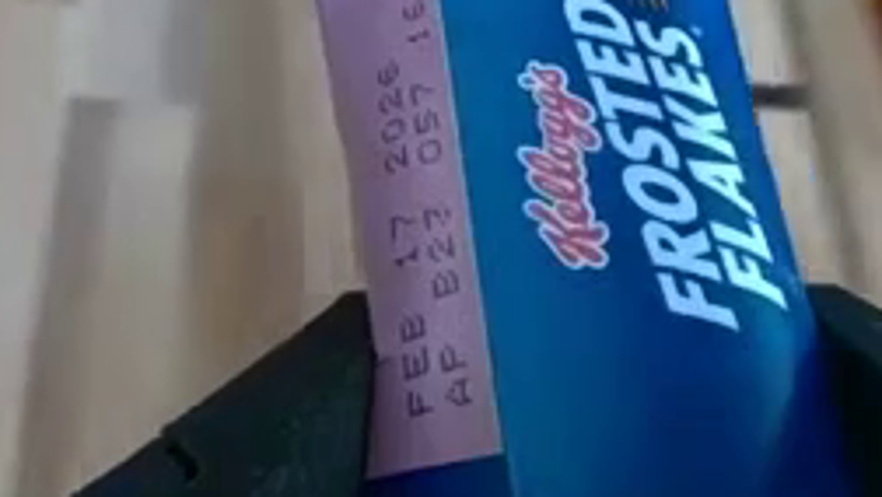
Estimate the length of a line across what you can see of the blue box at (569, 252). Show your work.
True span ≈ 3.6 cm
Edges: (365, 274), (790, 230)
Span in the image = sqrt((790 - 365)^2 + (274 - 230)^2) = 427 px
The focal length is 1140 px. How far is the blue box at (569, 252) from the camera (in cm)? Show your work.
Distance from the camera = focal length * true span / span in the image = 1140 * 3.6 / 427 = 9.6 cm
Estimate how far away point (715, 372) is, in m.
0.088
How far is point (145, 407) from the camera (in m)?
0.354
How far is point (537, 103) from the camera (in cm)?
9.8
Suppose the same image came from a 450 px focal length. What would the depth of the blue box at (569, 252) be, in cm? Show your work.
Distance from the camera = focal length * true span / span in the image = 450 * 3.6 / 427 = 3.8 cm
